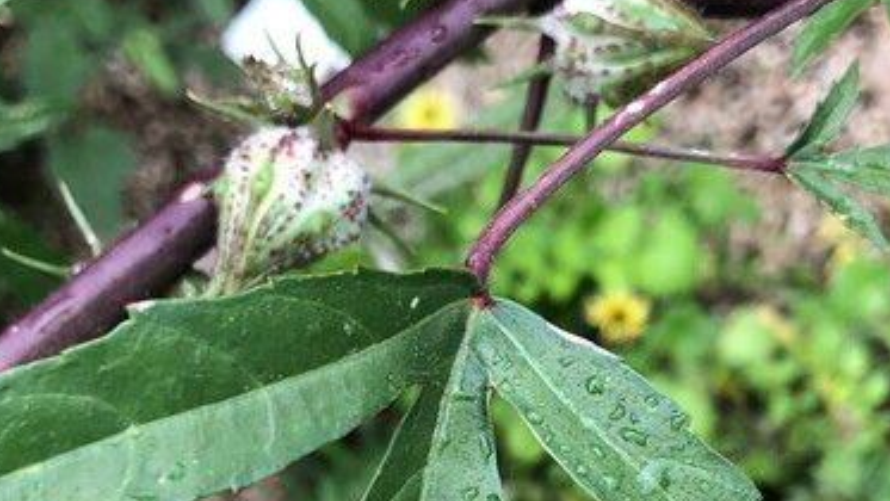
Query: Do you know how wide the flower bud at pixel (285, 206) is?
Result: 2.6 centimetres
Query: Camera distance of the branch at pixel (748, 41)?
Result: 31.1 centimetres
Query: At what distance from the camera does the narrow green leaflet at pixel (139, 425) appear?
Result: 29.9 centimetres
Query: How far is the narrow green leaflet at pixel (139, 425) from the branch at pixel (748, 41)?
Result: 9.7 centimetres
